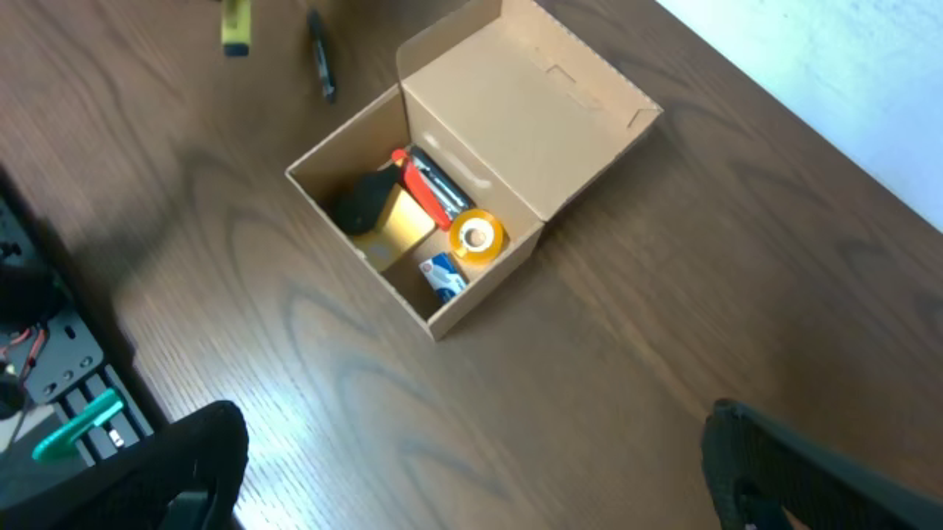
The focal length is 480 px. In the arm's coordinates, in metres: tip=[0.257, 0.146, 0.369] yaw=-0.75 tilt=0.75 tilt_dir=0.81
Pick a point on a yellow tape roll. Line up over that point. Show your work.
Yellow tape roll: pixel (476, 234)
Going straight down, the gripper lands at: (464, 427)
Offset right in the image: about 0.010 m
Offset up in the image: about 0.191 m
Image right, in the arm's axes = (cos(yaw), sin(yaw)) = (cos(-0.75), sin(-0.75)) = (0.732, -0.682)
Image up, in the arm's axes = (-sin(yaw), cos(yaw)) = (0.682, 0.732)
Move = offset right * image right + offset up * image up = 0.010 * (0.732, -0.682) + 0.191 * (0.682, 0.732) = (0.138, 0.133) m
Target = tip + move = (0.257, 0.146) + (0.138, 0.133) = (0.395, 0.279) m
Distance to move = sqrt(0.138^2 + 0.133^2) = 0.192 m
Lined up to begin with (within 0.02 m)? 0.192 >= 0.02, so no
